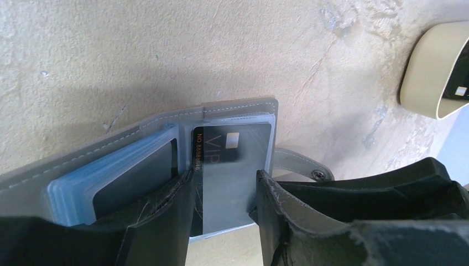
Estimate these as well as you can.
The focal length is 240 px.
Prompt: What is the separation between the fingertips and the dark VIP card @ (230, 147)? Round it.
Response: 2 centimeters.

